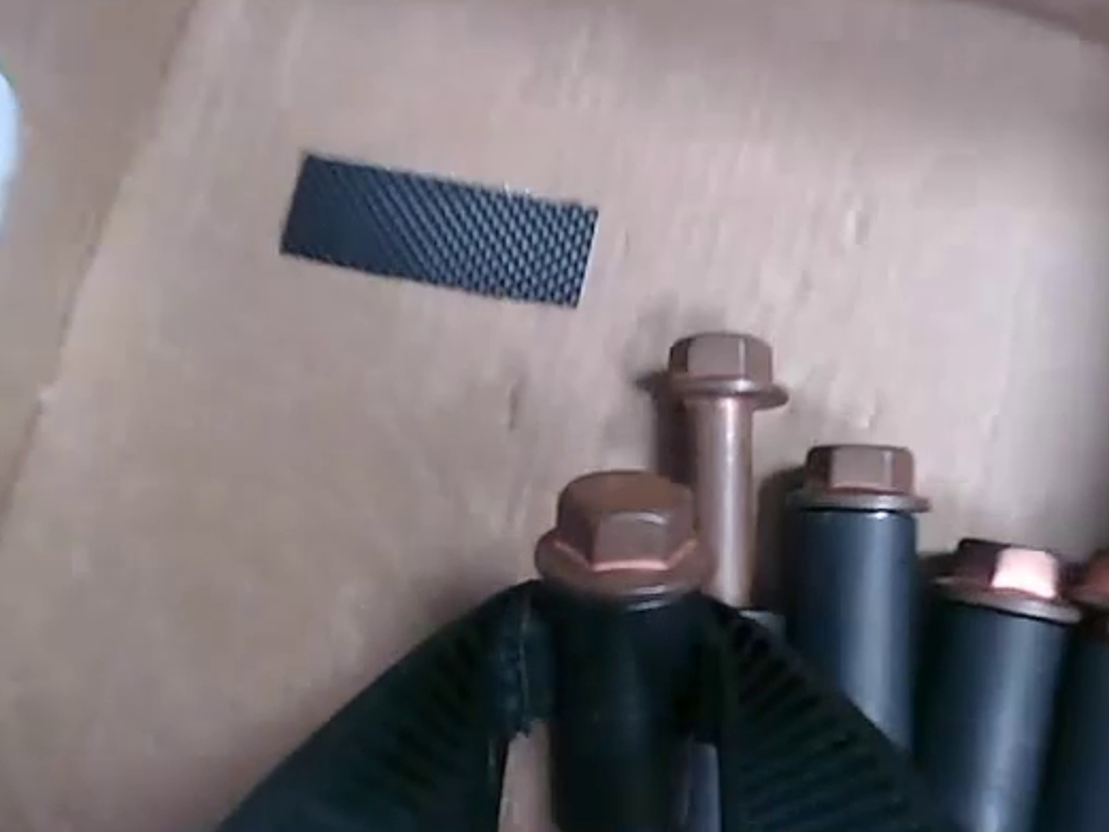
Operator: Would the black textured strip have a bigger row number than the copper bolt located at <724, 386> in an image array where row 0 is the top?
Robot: No
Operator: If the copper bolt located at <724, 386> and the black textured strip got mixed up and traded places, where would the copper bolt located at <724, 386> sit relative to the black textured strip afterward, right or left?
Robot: Left
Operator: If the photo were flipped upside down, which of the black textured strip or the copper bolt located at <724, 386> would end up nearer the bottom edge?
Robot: The black textured strip
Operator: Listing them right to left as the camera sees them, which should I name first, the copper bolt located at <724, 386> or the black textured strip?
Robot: The copper bolt
